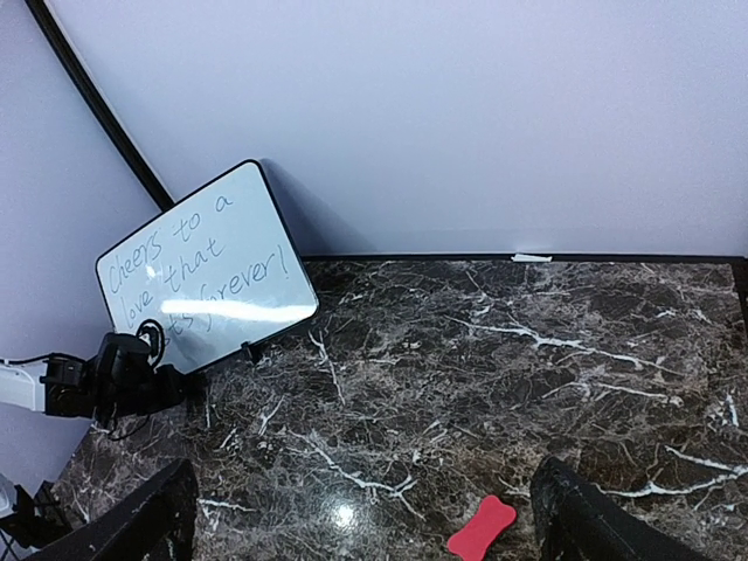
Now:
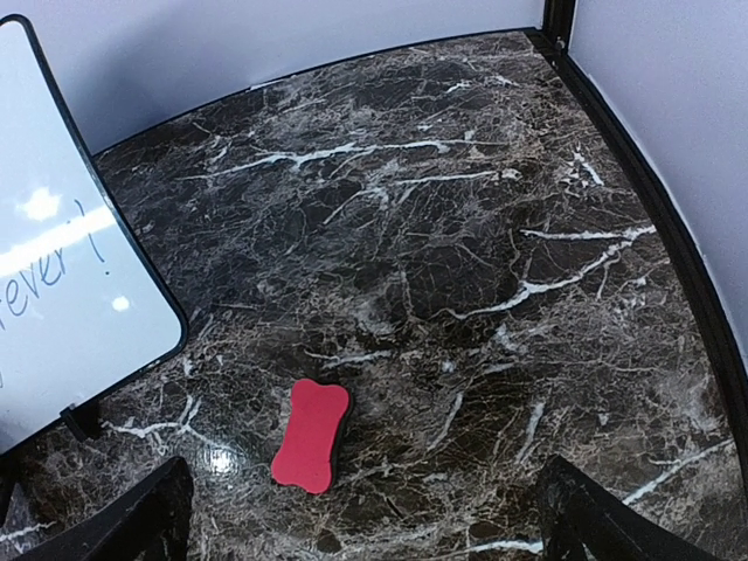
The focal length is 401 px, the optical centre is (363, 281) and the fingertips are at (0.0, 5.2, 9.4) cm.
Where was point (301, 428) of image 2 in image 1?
[477, 525]
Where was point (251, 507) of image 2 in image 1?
[419, 558]
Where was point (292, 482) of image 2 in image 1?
[457, 553]
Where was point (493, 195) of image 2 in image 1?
[658, 414]
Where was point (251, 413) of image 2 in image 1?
[448, 502]
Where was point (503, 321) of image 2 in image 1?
[626, 504]
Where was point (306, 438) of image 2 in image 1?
[477, 531]
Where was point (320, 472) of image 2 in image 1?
[476, 554]
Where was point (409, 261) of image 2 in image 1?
[586, 444]
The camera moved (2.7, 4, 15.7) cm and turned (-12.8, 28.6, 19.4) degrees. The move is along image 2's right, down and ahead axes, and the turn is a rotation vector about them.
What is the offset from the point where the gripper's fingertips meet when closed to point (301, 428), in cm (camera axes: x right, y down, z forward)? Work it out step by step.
In image 1: (477, 525)
Lens distortion: too large to triangulate
Depth by eye ~ 23.5 cm
Right of the camera ~ -3.8 cm
Down from the camera ~ 9.1 cm
Offset = (right, down, depth) - fingertips = (-3.8, 9.1, 23.5) - (0.0, 5.2, 9.4) = (-3.8, 3.9, 14.1) cm
Would the fingertips close on that exact spot? no
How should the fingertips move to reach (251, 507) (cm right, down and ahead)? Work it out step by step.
In image 1: (419, 558)
Lens distortion: too large to triangulate
Depth by eye ~ 23.6 cm
Right of the camera ~ -7.6 cm
Down from the camera ~ 15.4 cm
Offset = (right, down, depth) - fingertips = (-7.6, 15.4, 23.6) - (0.0, 5.2, 9.4) = (-7.6, 10.2, 14.2) cm
Would the fingertips close on that exact spot? no
